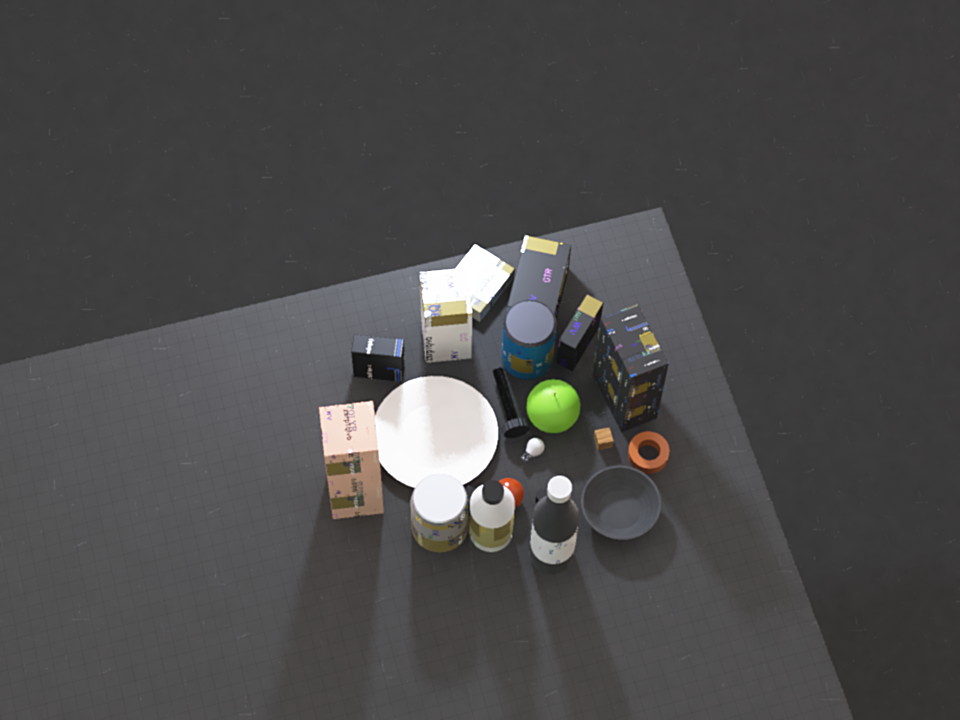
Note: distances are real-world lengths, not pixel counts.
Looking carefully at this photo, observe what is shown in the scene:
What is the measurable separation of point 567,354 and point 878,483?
1.082 metres

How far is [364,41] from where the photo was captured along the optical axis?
410.9 centimetres

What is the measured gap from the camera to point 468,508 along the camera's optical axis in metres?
2.672

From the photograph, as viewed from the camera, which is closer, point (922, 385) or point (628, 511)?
point (628, 511)

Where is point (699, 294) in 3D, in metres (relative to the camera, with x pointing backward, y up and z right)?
(-3.851, 0.126, 0.423)

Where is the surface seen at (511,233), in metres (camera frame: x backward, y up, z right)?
(-3.907, 0.247, 0.062)

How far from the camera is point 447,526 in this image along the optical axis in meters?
2.647

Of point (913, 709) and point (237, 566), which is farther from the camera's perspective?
point (913, 709)

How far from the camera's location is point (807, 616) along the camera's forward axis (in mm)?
2690

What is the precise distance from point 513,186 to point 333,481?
1.441m

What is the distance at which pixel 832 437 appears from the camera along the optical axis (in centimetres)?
371.8

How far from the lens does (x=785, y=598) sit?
2701 mm

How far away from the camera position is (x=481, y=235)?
3904 millimetres

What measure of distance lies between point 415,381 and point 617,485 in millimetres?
321

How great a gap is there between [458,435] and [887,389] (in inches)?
49.31

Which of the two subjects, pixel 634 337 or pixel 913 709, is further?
pixel 913 709

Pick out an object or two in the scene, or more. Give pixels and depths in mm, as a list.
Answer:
- jar (439, 512): 2637 mm
- can (528, 339): 2750 mm

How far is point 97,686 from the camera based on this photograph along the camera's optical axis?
2633 mm
